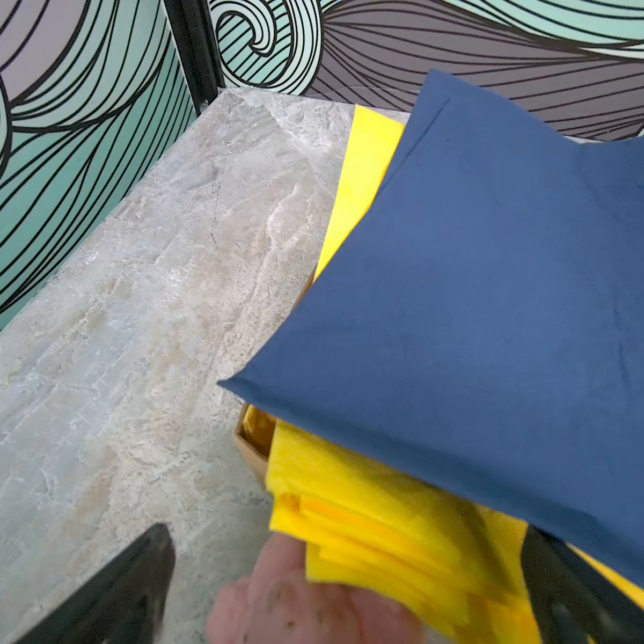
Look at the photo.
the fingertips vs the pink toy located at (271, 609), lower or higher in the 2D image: higher
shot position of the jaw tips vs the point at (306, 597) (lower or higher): higher
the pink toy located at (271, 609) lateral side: left
